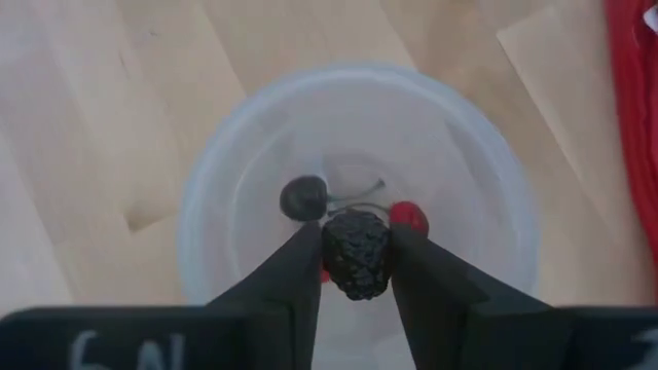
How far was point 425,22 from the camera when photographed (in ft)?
0.613

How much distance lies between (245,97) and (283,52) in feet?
0.110

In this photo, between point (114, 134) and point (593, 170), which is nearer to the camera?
point (593, 170)

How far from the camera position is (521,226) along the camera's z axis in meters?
0.173

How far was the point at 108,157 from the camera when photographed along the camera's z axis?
0.194 metres

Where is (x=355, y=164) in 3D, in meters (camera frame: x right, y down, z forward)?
(0.014, -0.010, 0.182)

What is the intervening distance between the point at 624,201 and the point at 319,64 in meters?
0.179

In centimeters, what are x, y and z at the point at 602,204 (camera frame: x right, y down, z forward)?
(14.4, 1.1, 17.3)

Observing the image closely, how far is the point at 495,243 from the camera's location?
17.5 centimetres

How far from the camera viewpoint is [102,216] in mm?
192

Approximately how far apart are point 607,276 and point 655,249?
0.025m

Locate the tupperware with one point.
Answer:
[360,207]

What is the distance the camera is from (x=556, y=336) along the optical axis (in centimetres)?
3.9

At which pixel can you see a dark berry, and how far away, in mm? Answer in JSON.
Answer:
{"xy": [357, 255], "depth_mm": 96}

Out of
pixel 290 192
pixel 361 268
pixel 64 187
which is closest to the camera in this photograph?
pixel 361 268

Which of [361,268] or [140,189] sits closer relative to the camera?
[361,268]

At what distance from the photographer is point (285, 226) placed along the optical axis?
182 mm

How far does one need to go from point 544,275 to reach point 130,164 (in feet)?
0.779

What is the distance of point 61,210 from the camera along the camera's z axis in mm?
194
